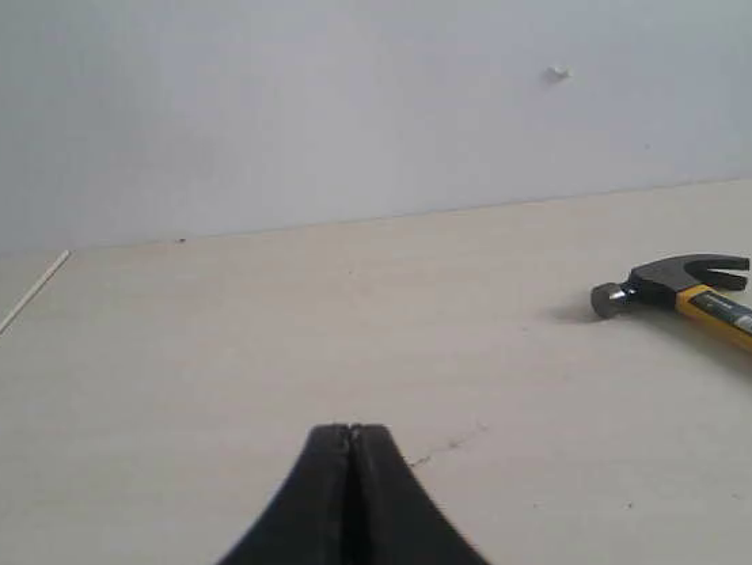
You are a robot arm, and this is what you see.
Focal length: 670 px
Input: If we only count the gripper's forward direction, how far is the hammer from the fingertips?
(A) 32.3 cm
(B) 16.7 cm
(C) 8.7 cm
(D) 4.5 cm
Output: (A) 32.3 cm
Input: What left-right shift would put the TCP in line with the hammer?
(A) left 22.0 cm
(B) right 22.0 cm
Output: (B) right 22.0 cm
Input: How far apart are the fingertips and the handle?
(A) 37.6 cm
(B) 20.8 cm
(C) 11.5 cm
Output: (A) 37.6 cm
